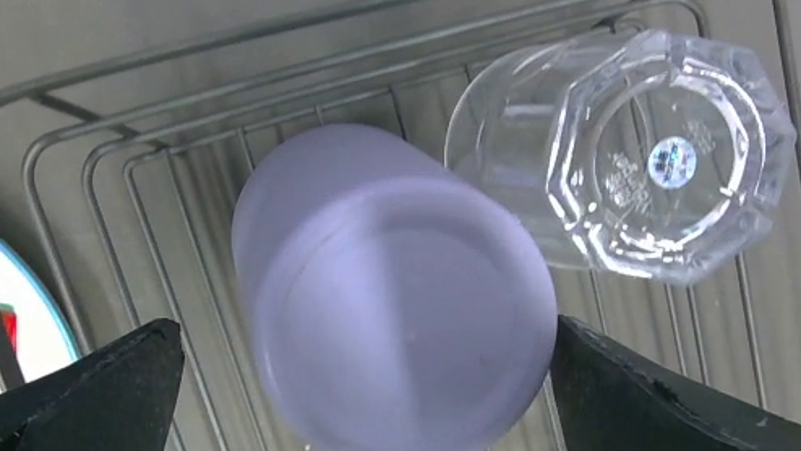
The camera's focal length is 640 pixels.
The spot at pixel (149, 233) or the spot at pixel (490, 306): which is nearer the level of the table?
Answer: the spot at pixel (149, 233)
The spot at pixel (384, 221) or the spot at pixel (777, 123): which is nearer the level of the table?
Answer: the spot at pixel (777, 123)
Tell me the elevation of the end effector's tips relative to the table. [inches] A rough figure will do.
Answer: 5 inches
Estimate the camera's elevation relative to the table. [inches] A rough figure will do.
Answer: 11 inches
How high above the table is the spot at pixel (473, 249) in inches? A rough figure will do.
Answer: 6 inches
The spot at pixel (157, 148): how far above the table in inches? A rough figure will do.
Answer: 0 inches
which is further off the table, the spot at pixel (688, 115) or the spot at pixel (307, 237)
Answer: the spot at pixel (307, 237)
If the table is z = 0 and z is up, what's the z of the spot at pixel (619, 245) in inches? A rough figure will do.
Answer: 4 inches
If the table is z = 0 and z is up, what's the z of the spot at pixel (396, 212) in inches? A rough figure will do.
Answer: 6 inches
